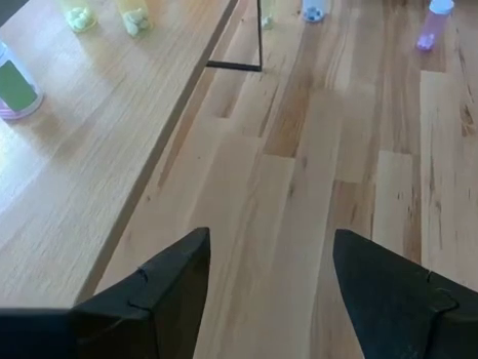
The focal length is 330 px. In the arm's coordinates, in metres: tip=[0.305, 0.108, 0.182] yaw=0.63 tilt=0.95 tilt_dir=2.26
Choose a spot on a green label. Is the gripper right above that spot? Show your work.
Green label: pixel (5, 80)
Where the gripper would land: (283, 346)
Gap right in the image ≈ -0.164 m
Gap up in the image ≈ 0.125 m
Image right, in the arm's axes = (cos(yaw), sin(yaw)) = (cos(0.63), sin(0.63)) = (0.808, 0.589)
Image up, in the arm's axes = (-sin(yaw), cos(yaw)) = (-0.589, 0.808)
Move = gap right * image right + gap up * image up = -0.164 * (0.808, 0.589) + 0.125 * (-0.589, 0.808) = (-0.206, 0.004) m
Goal = tip + move = (0.305, 0.108) + (-0.206, 0.004) = (0.099, 0.112) m
Length of the move = sqrt((-0.206)^2 + 0.004^2) = 0.206 m
Lined up (within 0.02 m)? 0.206 >= 0.02, so no
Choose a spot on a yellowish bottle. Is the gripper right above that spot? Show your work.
Yellowish bottle: pixel (137, 27)
Where the gripper would land: (283, 346)
Gap right in the image ≈ -0.103 m
Gap up in the image ≈ 0.212 m
Image right, in the arm's axes = (cos(yaw), sin(yaw)) = (cos(0.63), sin(0.63)) = (0.808, 0.589)
Image up, in the arm's axes = (-sin(yaw), cos(yaw)) = (-0.589, 0.808)
Move = gap right * image right + gap up * image up = -0.103 * (0.808, 0.589) + 0.212 * (-0.589, 0.808) = (-0.208, 0.111) m
Goal = tip + move = (0.305, 0.108) + (-0.208, 0.111) = (0.097, 0.219) m
Length of the move = sqrt((-0.208)^2 + 0.111^2) = 0.236 m
Lined up (within 0.02 m)? 0.236 >= 0.02, so no
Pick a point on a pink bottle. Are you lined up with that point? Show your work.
Pink bottle: pixel (436, 15)
Where the gripper would land: (283, 346)
Gap right in the image ≈ 0.213 m
Gap up in the image ≈ 0.360 m
Image right, in the arm's axes = (cos(yaw), sin(yaw)) = (cos(0.63), sin(0.63)) = (0.808, 0.589)
Image up, in the arm's axes = (-sin(yaw), cos(yaw)) = (-0.589, 0.808)
Move = gap right * image right + gap up * image up = 0.213 * (0.808, 0.589) + 0.360 * (-0.589, 0.808) = (-0.040, 0.416) m
Goal = tip + move = (0.305, 0.108) + (-0.040, 0.416) = (0.265, 0.524) m
Length of the move = sqrt((-0.040)^2 + 0.416^2) = 0.418 m
Lined up (within 0.02 m)? 0.418 >= 0.02, so no
